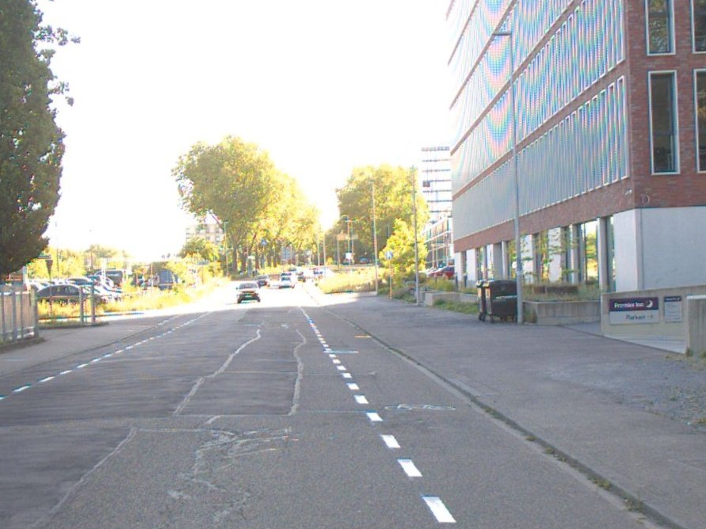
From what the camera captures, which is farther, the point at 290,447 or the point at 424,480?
the point at 290,447

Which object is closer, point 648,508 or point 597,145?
point 648,508

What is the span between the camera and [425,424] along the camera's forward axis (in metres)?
13.8

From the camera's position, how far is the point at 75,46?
1152 inches

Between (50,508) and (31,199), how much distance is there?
47.8 meters

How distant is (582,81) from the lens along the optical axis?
1800 inches

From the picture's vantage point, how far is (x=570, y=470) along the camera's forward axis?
1067 centimetres

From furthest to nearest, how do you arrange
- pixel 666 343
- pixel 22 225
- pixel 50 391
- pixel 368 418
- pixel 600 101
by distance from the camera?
pixel 22 225 → pixel 600 101 → pixel 666 343 → pixel 50 391 → pixel 368 418

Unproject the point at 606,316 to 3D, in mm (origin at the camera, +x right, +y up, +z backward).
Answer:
(6292, -1236, -31945)

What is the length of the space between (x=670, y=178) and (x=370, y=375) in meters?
20.9

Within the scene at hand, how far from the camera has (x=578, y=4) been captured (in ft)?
152

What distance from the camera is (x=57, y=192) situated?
2130 inches

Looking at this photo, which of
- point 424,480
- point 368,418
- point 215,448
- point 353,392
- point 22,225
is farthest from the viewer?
point 22,225

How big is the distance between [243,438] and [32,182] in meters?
42.1

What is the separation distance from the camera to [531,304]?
40.0 metres

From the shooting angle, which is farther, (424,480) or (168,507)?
(424,480)

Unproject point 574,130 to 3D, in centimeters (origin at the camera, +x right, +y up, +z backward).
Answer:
(824, 476, -4782)

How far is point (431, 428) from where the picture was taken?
13426 mm

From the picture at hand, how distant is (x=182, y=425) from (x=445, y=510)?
5.65 m

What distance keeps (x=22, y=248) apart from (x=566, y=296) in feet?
80.2

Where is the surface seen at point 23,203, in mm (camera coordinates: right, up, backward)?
(-13550, 2373, -52294)

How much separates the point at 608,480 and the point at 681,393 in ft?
21.2

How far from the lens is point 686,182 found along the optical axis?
38.5 metres
